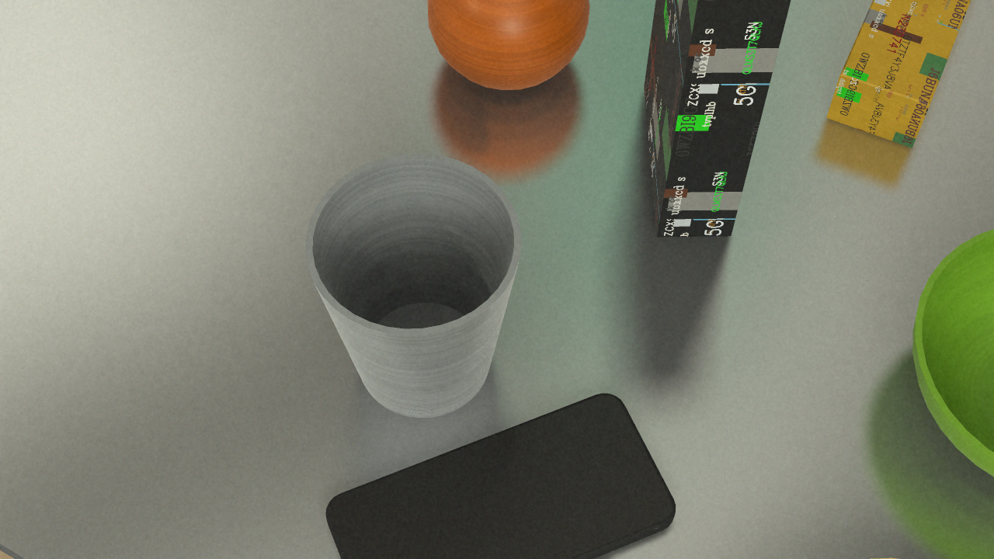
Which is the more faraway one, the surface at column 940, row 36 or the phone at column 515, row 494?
The surface at column 940, row 36 is deeper.
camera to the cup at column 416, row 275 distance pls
I'd say 68.2 centimetres.
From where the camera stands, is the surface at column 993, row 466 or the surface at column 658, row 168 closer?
The surface at column 993, row 466 sits closer.
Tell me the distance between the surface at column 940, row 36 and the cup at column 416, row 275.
About 29.9 centimetres.
